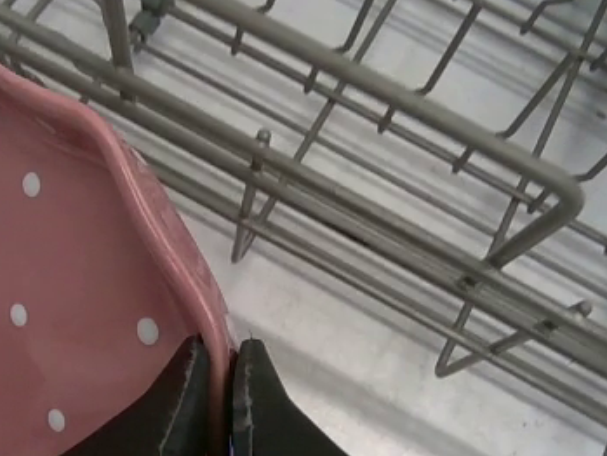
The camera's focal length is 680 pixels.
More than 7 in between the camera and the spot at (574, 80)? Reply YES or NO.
YES.

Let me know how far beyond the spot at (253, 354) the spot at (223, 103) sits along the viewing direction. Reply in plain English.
10.1 in, approximately.

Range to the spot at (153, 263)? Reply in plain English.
Approximately 6.1 in.

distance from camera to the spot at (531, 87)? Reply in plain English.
Approximately 16.8 in.

